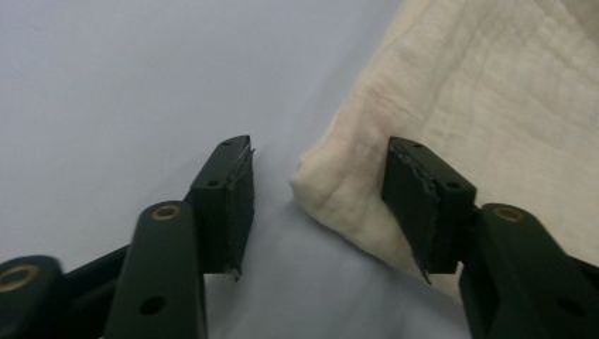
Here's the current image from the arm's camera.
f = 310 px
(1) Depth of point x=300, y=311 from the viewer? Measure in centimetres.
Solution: 9.9
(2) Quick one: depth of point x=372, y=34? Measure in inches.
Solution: 5.6
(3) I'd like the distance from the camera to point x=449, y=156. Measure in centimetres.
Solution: 12.9
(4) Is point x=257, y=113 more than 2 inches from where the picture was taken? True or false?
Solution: True
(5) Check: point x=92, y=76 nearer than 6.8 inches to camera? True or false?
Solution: True
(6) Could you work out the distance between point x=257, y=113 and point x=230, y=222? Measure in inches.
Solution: 2.3
